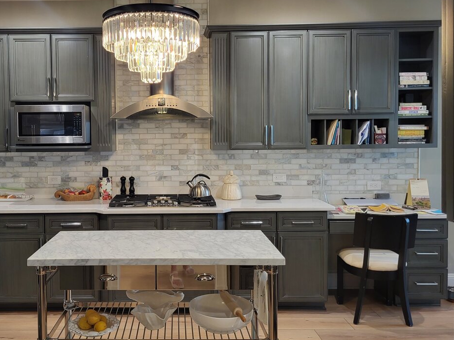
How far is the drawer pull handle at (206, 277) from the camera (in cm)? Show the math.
Edge pixels: (195, 278), (215, 278)
Actual size ≈ 10.0 cm
Apparent size = 215 - 195 = 20 px
Focal length ≈ 440 px
Distance = focal length × actual size / apparent size = 440 × 10.0 / 20 = 220.0 cm
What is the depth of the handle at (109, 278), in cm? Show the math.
Edge pixels: (98, 278), (117, 276)
Actual size ≈ 9.7 cm
Apparent size = √((117 - 98)² + (278 - 276)²) = 19 px
Distance = focal length × actual size / apparent size = 440 × 9.7 / 19 = 224.6 cm
